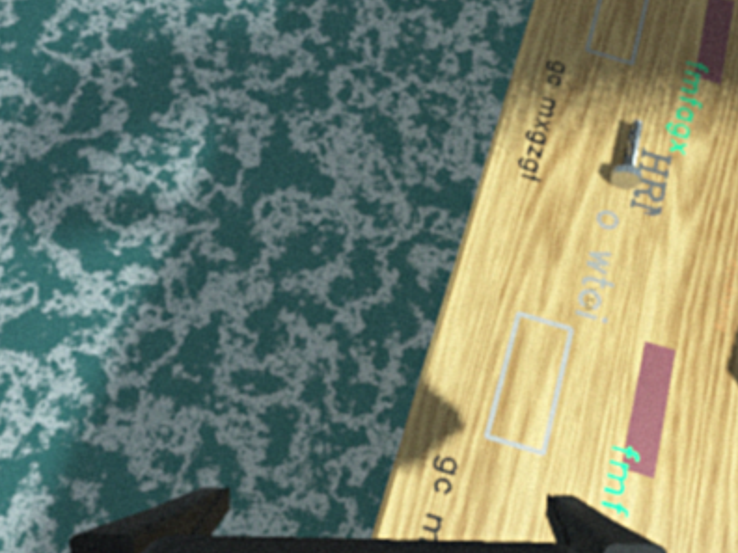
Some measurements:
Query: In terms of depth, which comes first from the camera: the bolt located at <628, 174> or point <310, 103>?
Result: The bolt located at <628, 174>.
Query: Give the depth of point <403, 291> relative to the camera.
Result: 1.21 m.
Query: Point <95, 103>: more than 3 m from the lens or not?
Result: No.
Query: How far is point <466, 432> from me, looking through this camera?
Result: 0.21 m.
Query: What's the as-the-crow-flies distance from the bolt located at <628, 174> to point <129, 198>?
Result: 1.22 m.
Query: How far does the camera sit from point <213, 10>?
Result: 1.49 m.
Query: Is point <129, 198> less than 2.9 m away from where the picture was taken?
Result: Yes.
